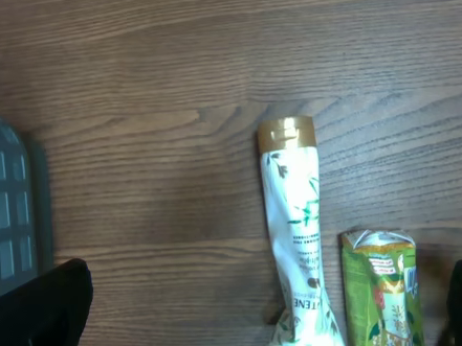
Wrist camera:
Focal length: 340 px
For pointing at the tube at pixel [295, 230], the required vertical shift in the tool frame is down.
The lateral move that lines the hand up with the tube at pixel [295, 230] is 2.5 centimetres right.
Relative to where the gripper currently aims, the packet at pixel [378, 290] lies 9.0 centimetres right and 13.5 centimetres down.
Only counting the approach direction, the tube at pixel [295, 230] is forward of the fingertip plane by 13.9 centimetres.
